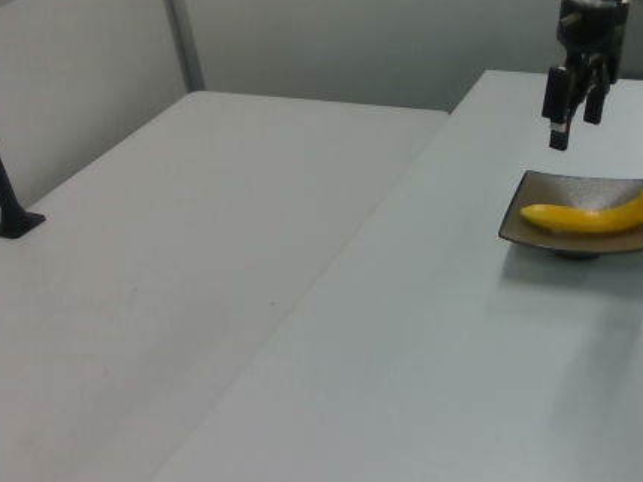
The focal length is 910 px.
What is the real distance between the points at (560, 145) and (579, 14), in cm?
14.8
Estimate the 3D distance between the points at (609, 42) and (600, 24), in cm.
2.5
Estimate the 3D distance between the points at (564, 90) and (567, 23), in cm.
7.4
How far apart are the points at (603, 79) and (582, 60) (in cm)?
6.9
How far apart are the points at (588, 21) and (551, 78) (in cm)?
7.1
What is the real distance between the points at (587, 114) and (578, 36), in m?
0.149
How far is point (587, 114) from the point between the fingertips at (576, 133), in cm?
4.4
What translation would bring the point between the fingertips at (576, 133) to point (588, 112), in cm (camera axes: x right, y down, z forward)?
1.9, -3.1, 2.5
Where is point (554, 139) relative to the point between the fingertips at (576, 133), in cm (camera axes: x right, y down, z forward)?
-3.3, 1.6, -4.3
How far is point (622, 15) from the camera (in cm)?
100.3
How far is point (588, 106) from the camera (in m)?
1.136
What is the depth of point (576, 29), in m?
1.005
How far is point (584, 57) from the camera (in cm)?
102.4
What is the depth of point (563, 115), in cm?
103.0
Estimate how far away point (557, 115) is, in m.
1.032
